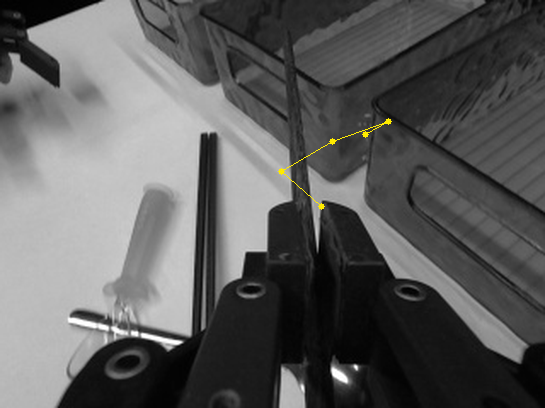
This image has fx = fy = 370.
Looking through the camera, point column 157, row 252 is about 24.1 centimeters away.
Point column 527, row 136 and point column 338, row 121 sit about 14.6 centimeters from each other.
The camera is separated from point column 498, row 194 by 14.3 centimeters.
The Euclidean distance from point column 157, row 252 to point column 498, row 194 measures 19.3 centimeters.
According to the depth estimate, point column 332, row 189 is 25.2 centimeters from the camera.
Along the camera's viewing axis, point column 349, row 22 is 37.9 centimeters out.
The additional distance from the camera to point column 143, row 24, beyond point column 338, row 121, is 18.9 centimeters.
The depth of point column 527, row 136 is 25.6 centimeters.
